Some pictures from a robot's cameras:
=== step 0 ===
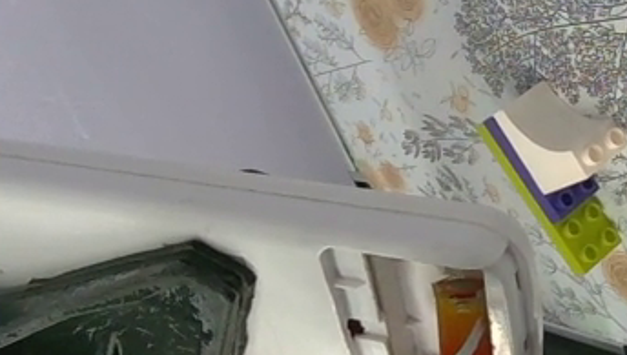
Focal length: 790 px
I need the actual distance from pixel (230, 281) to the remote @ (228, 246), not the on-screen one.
approximately 0.007 metres
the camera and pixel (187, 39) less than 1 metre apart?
yes
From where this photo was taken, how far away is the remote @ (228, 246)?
approximately 0.149 metres
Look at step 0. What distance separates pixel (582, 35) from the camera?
approximately 0.354 metres
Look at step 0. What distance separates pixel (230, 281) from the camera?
approximately 0.146 metres
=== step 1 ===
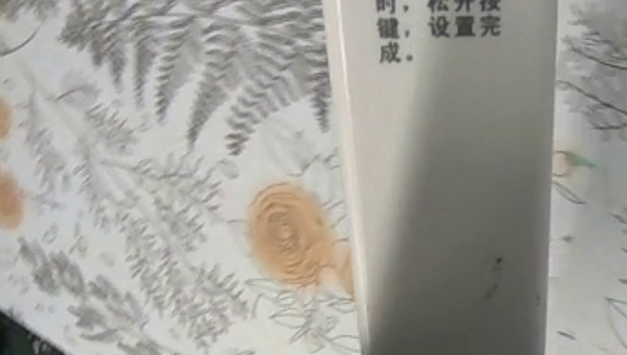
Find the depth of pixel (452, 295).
approximately 0.111 metres
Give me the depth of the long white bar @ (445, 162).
approximately 0.104 metres
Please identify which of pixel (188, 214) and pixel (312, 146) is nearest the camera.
pixel (312, 146)
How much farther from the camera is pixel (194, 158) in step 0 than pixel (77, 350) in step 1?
0.287 metres
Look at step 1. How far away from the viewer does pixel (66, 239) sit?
approximately 0.388 metres
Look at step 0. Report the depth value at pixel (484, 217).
approximately 0.131 metres
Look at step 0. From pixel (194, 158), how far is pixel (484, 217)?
approximately 0.570 metres
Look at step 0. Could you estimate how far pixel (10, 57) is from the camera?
approximately 0.627 metres
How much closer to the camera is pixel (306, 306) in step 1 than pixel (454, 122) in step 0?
0.180 metres
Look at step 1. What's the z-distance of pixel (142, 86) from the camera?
approximately 0.340 metres
